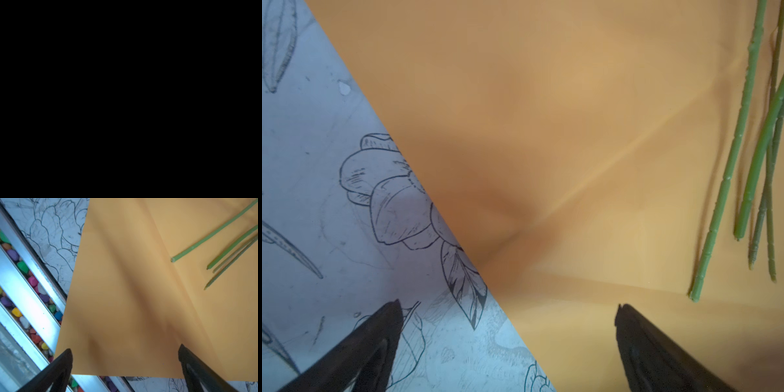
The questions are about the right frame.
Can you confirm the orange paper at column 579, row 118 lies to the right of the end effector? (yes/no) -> Yes
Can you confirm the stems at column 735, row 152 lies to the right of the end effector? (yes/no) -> Yes
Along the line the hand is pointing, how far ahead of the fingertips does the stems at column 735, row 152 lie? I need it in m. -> Roughly 0.111 metres
